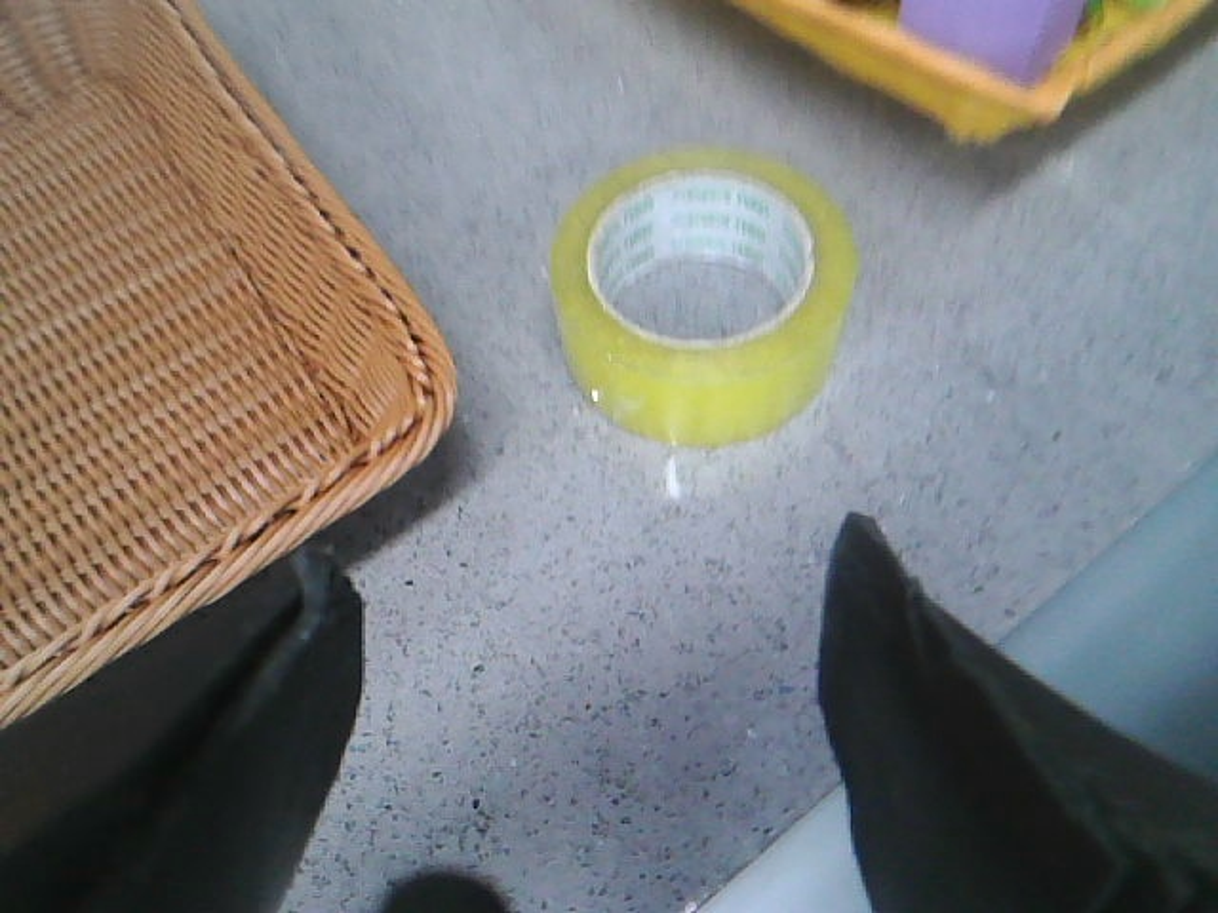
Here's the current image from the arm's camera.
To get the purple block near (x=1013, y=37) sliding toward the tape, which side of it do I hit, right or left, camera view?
right

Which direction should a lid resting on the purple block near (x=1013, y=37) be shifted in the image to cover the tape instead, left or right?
left

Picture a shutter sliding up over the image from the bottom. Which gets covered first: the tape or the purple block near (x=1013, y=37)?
the tape

